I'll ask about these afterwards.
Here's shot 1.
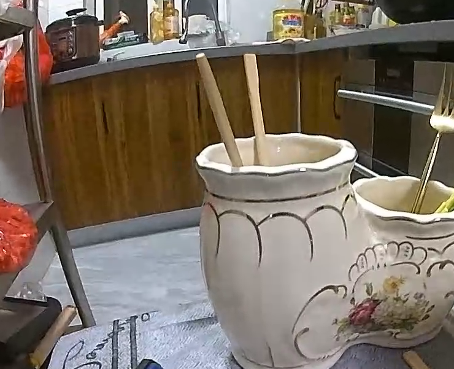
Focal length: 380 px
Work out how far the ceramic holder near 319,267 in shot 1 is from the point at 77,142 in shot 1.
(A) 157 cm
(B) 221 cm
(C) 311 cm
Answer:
A
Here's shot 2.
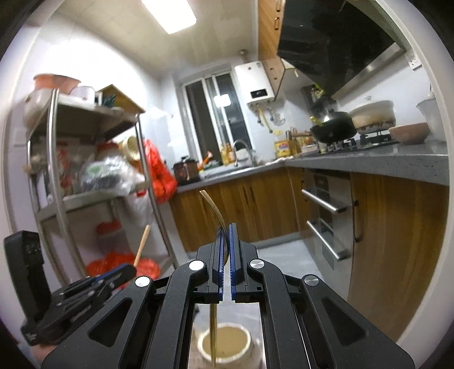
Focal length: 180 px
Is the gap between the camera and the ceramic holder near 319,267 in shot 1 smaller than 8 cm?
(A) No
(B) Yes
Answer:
A
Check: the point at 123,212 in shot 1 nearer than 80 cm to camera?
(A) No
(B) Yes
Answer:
A
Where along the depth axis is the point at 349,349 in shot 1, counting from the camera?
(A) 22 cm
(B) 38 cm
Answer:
A
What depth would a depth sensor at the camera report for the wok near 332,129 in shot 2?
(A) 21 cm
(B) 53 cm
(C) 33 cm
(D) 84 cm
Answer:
D
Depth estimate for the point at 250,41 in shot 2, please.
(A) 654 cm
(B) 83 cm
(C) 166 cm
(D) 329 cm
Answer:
C
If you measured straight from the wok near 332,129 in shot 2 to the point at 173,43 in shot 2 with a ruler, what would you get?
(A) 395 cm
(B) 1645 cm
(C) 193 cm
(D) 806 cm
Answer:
C
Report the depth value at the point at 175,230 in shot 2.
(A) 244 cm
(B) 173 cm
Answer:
B
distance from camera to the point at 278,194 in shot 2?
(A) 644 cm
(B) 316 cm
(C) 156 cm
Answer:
C
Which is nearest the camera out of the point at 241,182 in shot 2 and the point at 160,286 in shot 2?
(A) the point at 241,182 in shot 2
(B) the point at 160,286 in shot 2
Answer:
B
